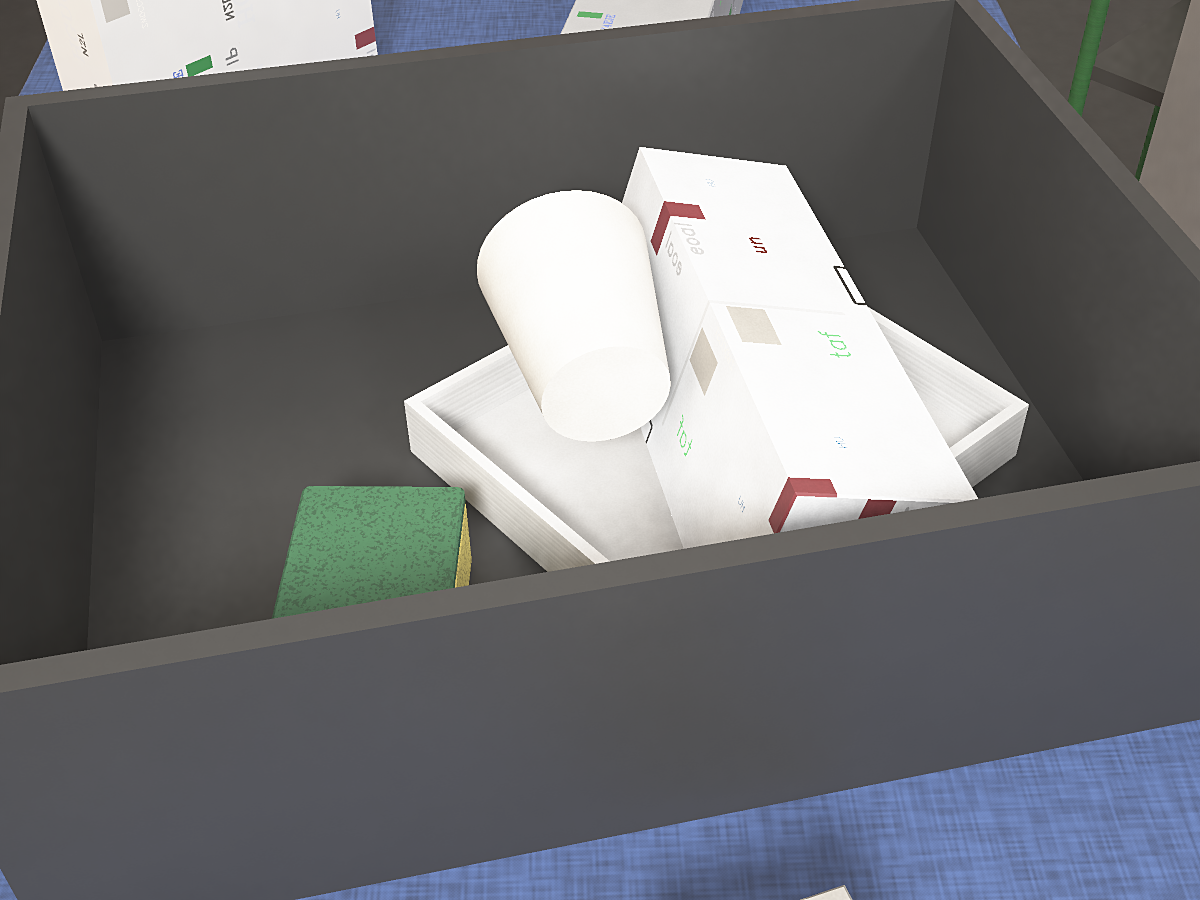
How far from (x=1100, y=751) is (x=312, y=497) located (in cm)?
28.4

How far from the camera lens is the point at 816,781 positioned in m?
0.466

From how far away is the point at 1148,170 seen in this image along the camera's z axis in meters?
1.177

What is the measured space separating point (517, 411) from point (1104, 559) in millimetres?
259

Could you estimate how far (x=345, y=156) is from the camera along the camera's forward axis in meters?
0.607

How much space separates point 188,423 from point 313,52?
25.9cm

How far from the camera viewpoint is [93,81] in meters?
0.703

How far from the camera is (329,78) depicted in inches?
22.89

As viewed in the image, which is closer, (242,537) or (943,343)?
(242,537)

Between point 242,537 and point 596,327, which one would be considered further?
point 242,537

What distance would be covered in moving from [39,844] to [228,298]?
0.298 m

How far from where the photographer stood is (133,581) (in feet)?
1.768

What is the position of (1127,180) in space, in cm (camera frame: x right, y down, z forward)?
(18.8, -9.6, 51.7)

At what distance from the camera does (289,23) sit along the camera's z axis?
0.746 metres

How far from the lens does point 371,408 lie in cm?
60.8

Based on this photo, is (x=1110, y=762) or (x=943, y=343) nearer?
(x=1110, y=762)

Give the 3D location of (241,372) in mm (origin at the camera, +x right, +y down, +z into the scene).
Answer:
(-155, -33, 626)

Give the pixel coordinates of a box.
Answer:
[772, 363]
